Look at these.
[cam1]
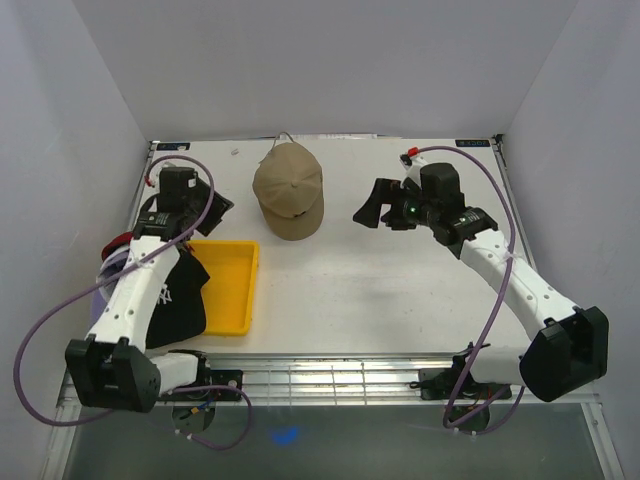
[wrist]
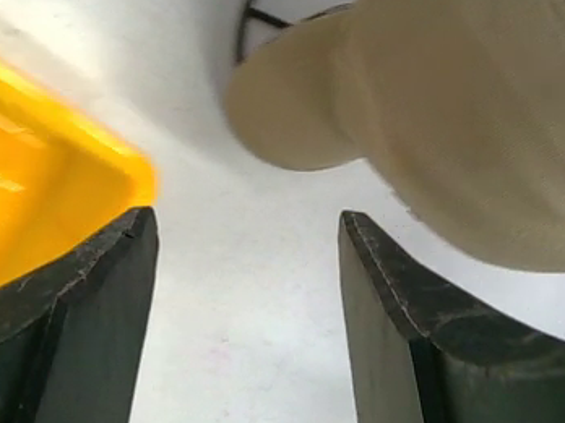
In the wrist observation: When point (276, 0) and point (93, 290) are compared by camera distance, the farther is point (276, 0).
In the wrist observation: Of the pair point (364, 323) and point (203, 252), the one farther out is point (203, 252).
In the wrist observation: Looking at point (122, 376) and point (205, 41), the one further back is point (205, 41).
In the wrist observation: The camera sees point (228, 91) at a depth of 14.1 in.
